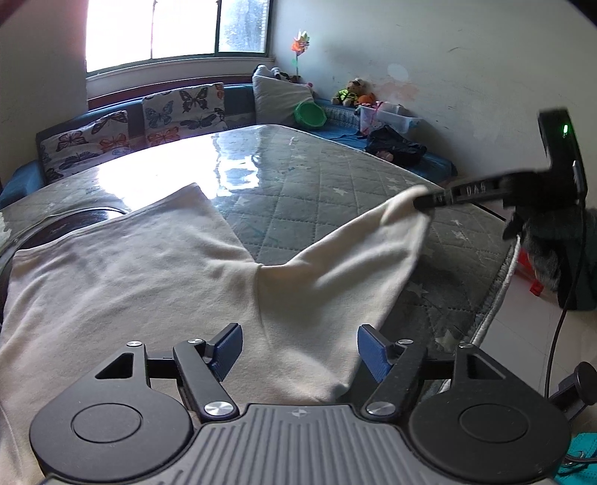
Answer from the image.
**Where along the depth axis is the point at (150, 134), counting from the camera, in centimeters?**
147.4 centimetres or so.

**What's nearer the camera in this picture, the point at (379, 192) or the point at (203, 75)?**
the point at (379, 192)

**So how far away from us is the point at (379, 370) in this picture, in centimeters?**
Around 9.9 centimetres.

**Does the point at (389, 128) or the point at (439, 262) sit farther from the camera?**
Looks like the point at (389, 128).

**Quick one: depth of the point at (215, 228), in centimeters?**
28.3 centimetres from the camera.

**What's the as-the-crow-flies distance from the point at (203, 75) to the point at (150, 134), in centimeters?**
Close to 121.4 centimetres.

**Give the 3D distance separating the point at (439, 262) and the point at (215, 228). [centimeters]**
About 24.4 centimetres.

